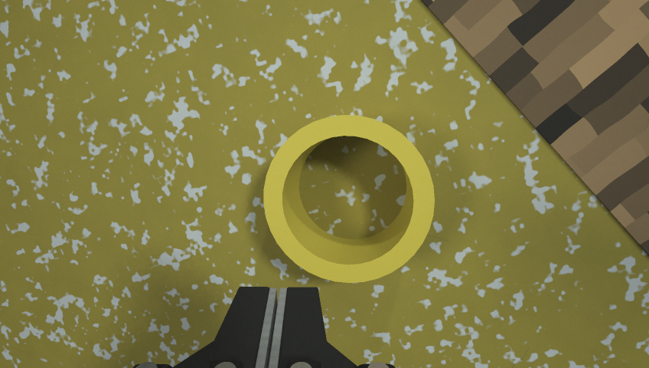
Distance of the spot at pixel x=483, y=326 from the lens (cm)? 26.1 cm
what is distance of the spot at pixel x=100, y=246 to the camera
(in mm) 293 mm
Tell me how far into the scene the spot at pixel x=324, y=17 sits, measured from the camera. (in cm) 24.1 cm
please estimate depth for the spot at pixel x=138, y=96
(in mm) 268 mm
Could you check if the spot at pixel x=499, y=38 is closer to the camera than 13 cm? no
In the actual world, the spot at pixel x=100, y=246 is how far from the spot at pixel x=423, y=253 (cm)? 25.3 cm
